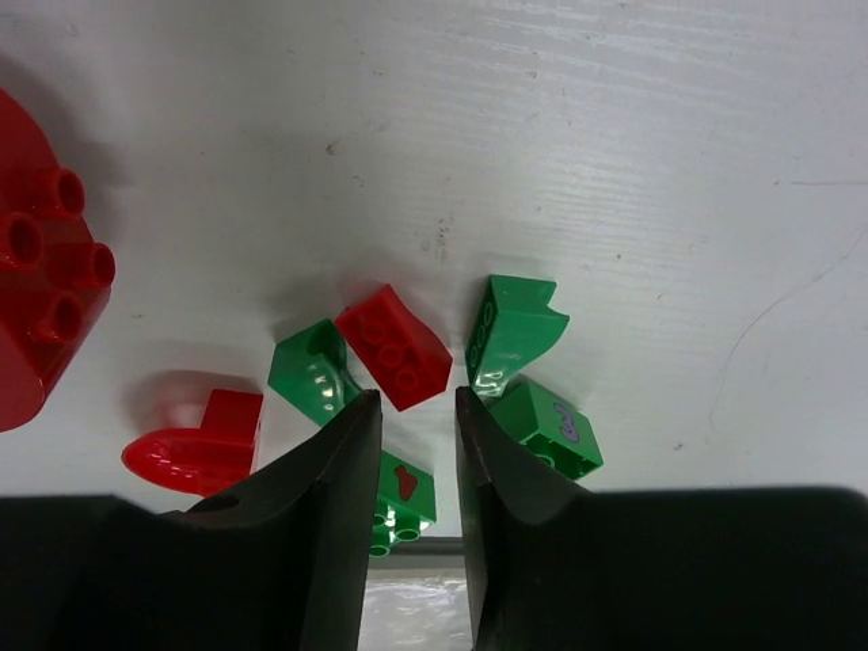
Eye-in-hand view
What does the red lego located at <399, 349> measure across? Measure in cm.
2.0 centimeters

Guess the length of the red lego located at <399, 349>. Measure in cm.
3.3 centimeters

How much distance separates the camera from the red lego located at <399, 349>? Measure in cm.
14.4 centimeters

